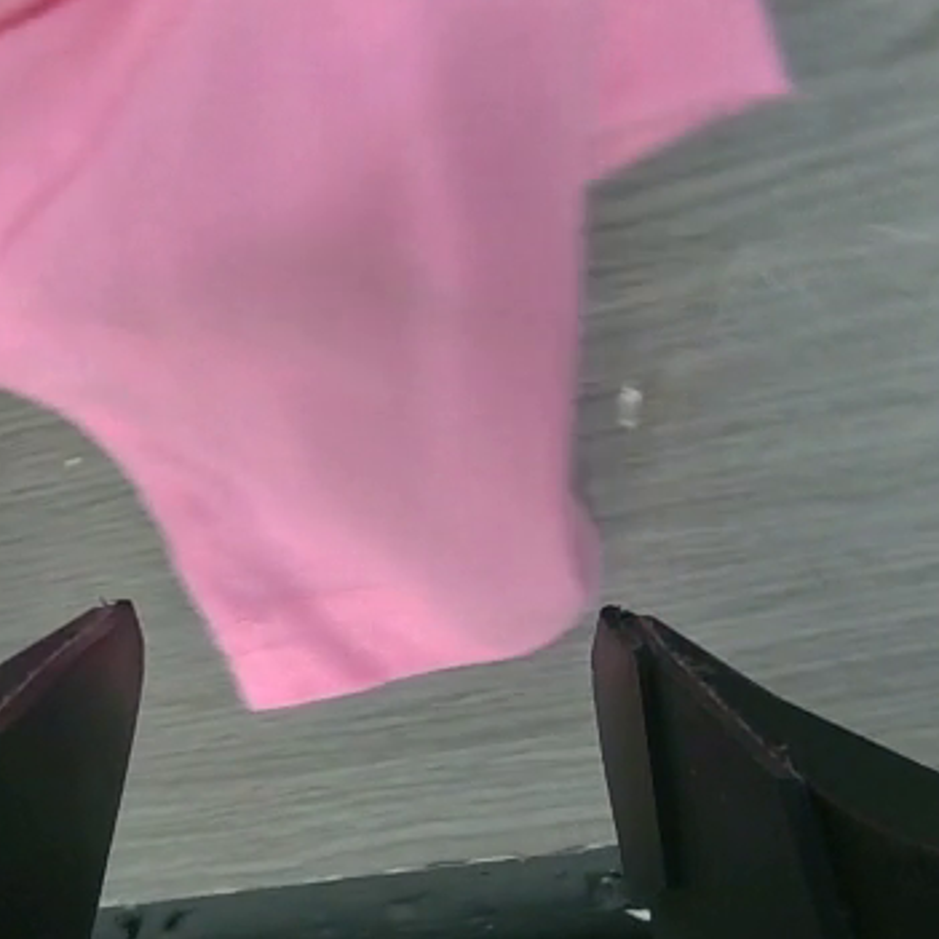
* **the pink cloth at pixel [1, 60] L-R distance from jaws (mm):** 58 to the left
* **the pink cloth approach depth from the fingertips (mm):** 76
